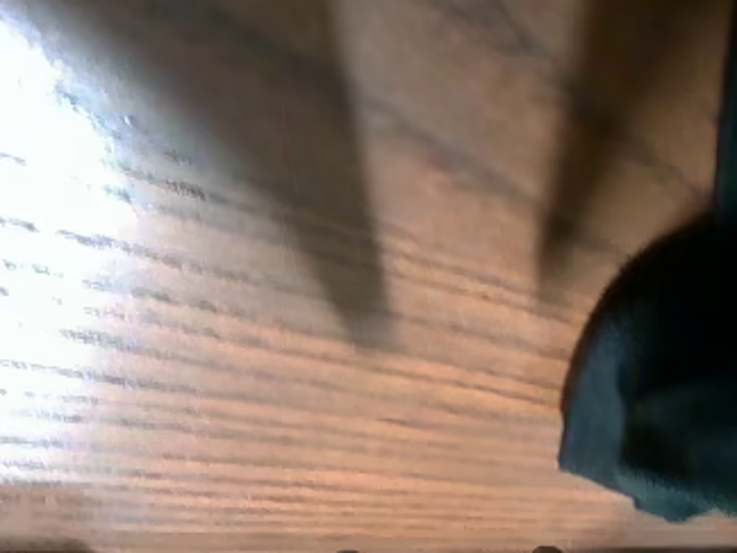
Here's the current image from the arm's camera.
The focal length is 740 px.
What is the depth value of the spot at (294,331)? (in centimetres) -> 9.9 centimetres
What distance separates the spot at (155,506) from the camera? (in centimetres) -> 13.0 centimetres
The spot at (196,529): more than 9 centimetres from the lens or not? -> yes
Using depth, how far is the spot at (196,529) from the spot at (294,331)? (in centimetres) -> 6.4 centimetres
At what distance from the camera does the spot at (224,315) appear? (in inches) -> 3.7 inches
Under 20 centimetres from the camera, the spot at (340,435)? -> yes
